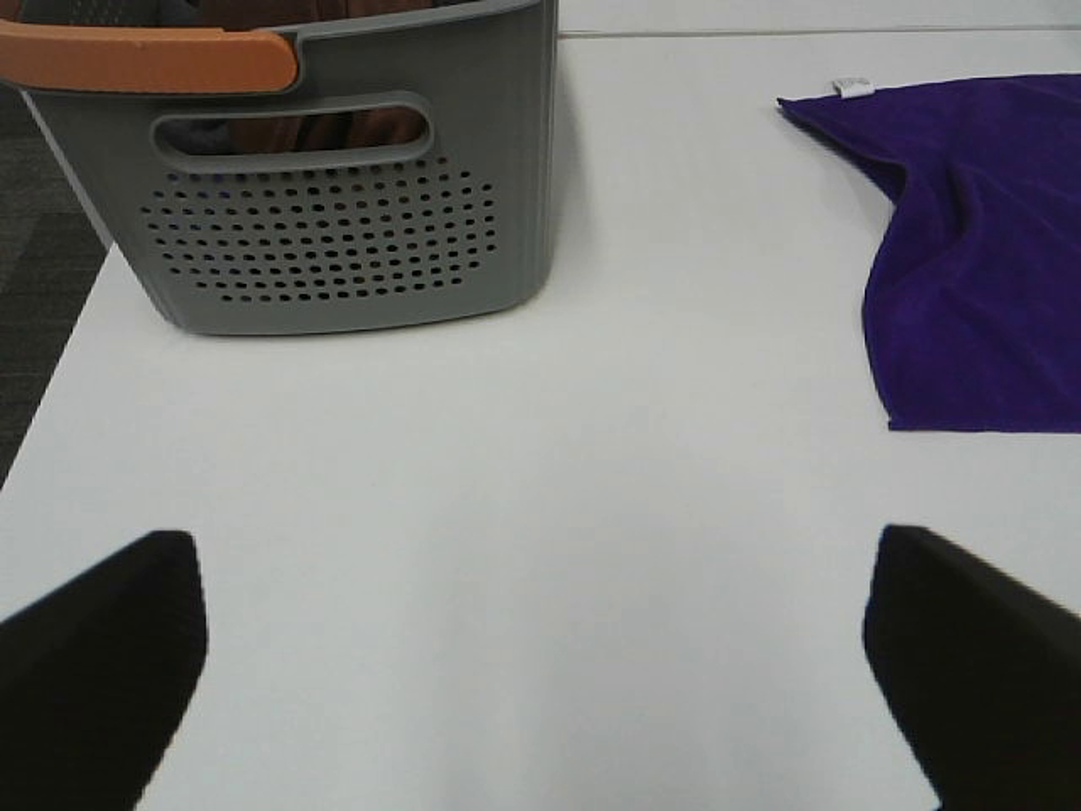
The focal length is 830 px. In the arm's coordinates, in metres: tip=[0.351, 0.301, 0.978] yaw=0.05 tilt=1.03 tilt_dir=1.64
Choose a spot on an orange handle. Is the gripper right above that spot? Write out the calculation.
Orange handle: pixel (154, 59)
Where the gripper would land: below the picture
Error right in the picture ≈ -0.153 m
Error up in the picture ≈ 0.250 m
Picture right, in the arm's axes = (cos(yaw), sin(yaw)) = (cos(0.05), sin(0.05)) = (0.999, 0.050)
Picture up, in the arm's axes = (-sin(yaw), cos(yaw)) = (-0.050, 0.999)
Move = error right * picture right + error up * picture up = -0.153 * (0.999, 0.050) + 0.250 * (-0.050, 0.999) = (-0.165, 0.242) m
Target = tip + move = (0.351, 0.301) + (-0.165, 0.242) = (0.186, 0.543) m
Distance to move = sqrt((-0.165)^2 + 0.242^2) = 0.293 m
Lined up (within 0.02 m)? 0.293 >= 0.02, so no
